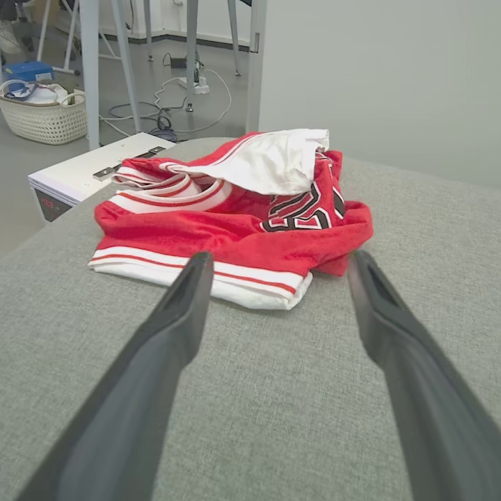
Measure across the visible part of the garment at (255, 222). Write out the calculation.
Actual span ~ 21.4 cm
Edge pixels: (104, 234), (370, 213)
Span in the image = sqrt((370 - 104)**2 + (234 - 213)**2) = 267 px
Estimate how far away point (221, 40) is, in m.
2.608
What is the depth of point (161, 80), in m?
2.006
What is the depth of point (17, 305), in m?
0.235
